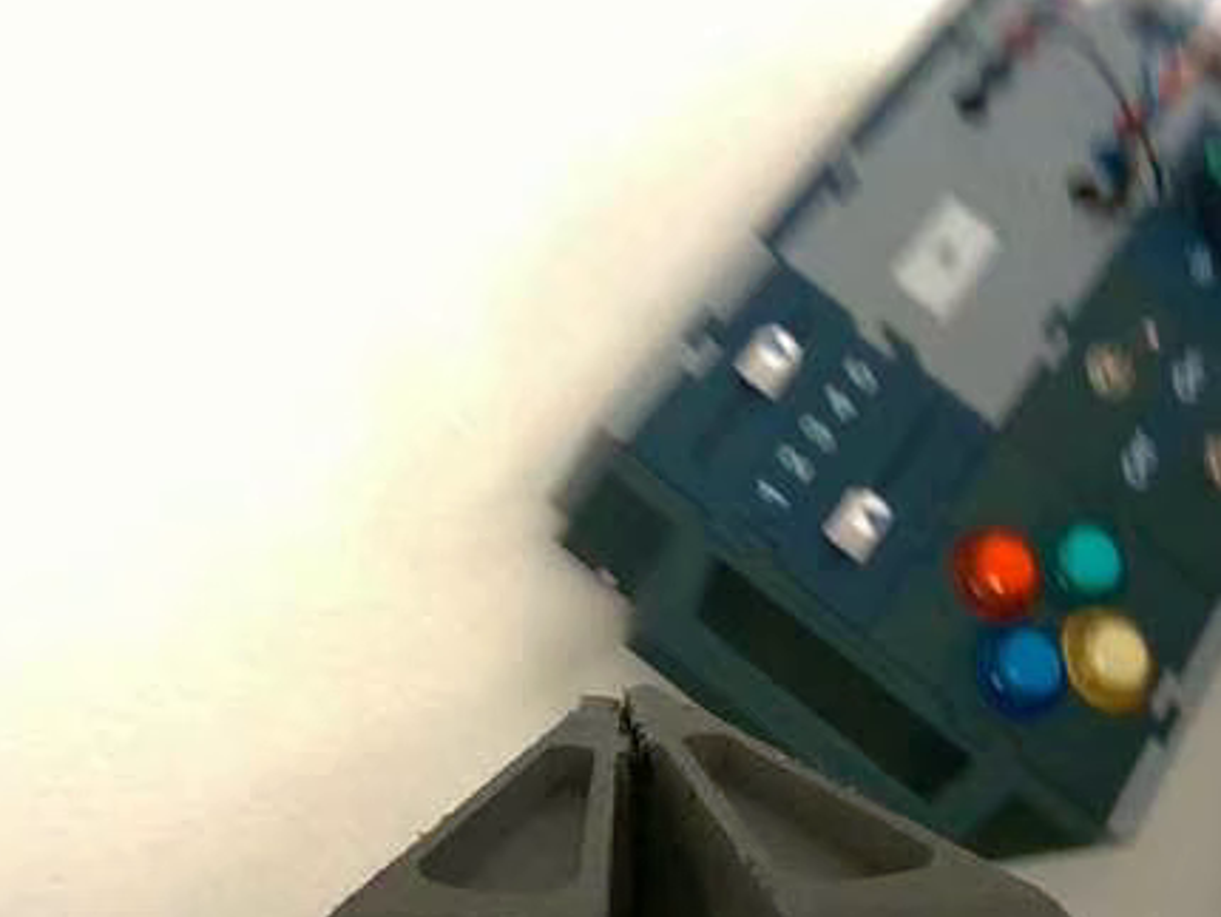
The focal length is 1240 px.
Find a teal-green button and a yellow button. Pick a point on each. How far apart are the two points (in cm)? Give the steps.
Teal-green button: at (1083, 552), depth ≈ 42.0 cm
Yellow button: at (1108, 660), depth ≈ 40.8 cm
Gap in the image plane ≈ 3.6 cm
Depth gap = 42.0 - 40.8 = 1.2 cm
Total distance = sqrt(gap in the image plane^2 + depth gap^2) = sqrt(3.6^2 + 1.2^2) = 3.8 cm
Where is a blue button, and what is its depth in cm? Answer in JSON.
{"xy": [1017, 651], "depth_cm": 40.2}
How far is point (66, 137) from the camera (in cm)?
49.7
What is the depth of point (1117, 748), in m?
0.406
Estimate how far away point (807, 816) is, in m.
0.100
